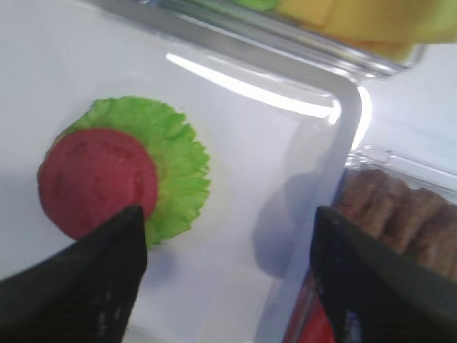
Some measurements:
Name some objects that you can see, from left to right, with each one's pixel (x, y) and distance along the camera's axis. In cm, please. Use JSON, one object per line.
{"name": "red tomato slice", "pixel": [88, 176], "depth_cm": 25.1}
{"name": "green lettuce leaf", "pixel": [181, 162], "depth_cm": 26.3}
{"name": "white tray", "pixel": [278, 147], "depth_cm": 28.4}
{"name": "yellow cheese slice", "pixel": [410, 21], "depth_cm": 21.2}

